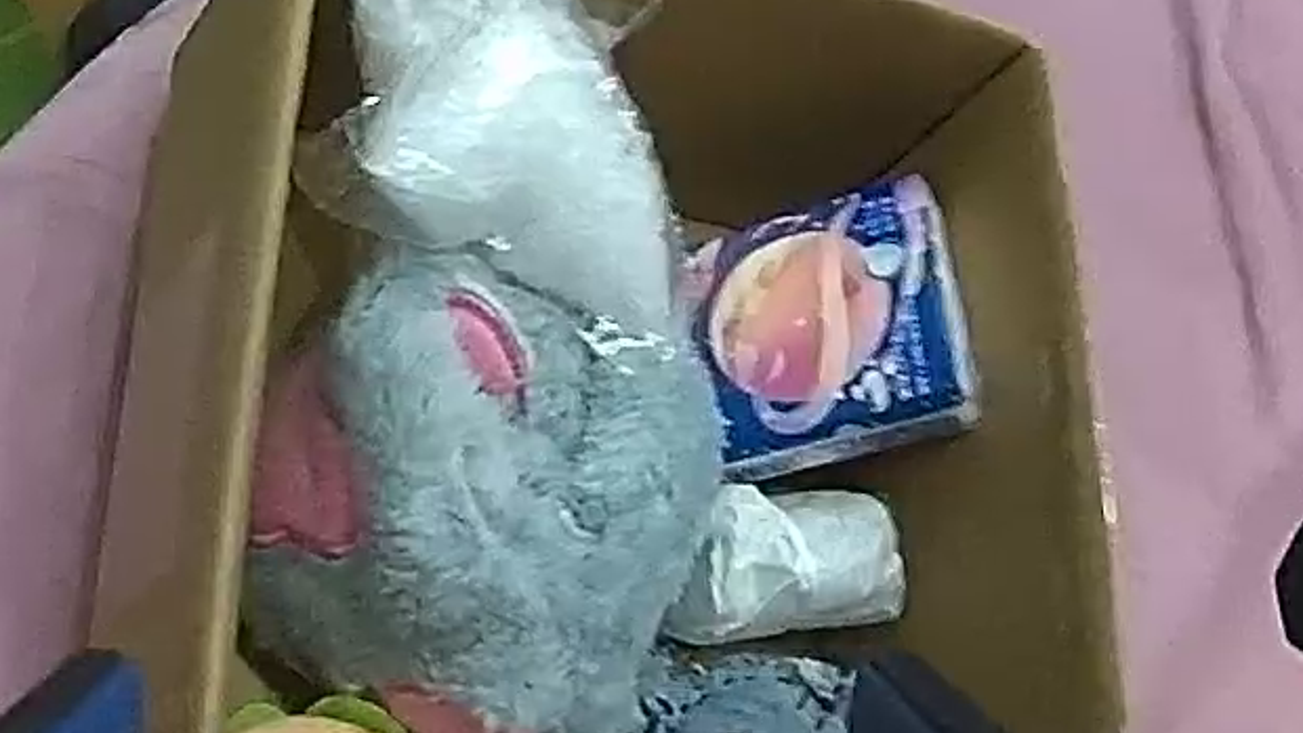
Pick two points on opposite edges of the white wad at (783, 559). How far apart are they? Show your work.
Actual size: about 2.7 cm
Endpoints: (776, 496), (791, 633)
Size in pixels = sqrt((791 - 776)^2 + (633 - 496)^2) = 138 px
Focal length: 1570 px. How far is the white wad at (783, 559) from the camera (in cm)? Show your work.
Depth = focal length * actual size / size in pixels = 1570 * 2.7 / 138 = 30.7 cm
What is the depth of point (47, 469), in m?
0.283
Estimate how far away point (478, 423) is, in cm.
25.0
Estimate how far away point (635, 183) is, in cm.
26.5
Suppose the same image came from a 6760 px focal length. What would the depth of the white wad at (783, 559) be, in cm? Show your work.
Depth = focal length * actual size / size in pixels = 6760 * 2.7 / 138 = 132.3 cm
